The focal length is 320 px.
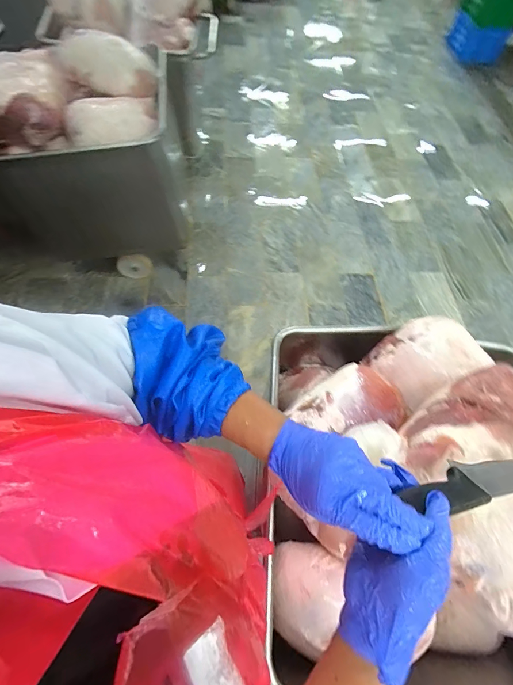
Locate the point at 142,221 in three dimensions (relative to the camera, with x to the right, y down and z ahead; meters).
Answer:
(-0.440, -0.467, 1.236)

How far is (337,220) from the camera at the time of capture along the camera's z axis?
196.3cm

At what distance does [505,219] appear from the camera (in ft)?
6.881

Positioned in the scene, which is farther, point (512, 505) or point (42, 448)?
point (512, 505)

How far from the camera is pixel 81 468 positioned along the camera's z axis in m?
0.178

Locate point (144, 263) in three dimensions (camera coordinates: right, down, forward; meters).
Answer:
(-0.567, -0.399, 1.617)

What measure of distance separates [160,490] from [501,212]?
108.14 inches

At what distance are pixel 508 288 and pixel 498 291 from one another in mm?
67

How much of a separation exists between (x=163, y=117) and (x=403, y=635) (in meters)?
1.327

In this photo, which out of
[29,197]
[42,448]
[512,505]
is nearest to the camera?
[42,448]

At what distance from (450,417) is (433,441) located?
0.230 ft

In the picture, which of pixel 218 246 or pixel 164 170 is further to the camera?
pixel 218 246

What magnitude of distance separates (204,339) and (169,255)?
1.514m

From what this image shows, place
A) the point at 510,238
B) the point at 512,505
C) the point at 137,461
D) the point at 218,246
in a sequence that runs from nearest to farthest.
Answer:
the point at 137,461, the point at 512,505, the point at 218,246, the point at 510,238

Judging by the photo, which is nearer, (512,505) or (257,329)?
(512,505)

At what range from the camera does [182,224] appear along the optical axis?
1.321 metres

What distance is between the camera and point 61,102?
1012 mm

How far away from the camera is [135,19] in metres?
1.316

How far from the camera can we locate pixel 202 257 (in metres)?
1.742

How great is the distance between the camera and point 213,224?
6.112 feet

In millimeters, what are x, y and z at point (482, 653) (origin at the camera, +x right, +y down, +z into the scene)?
(481, 661, 682)

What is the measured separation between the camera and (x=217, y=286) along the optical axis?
1.620m

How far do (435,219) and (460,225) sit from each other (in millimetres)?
164
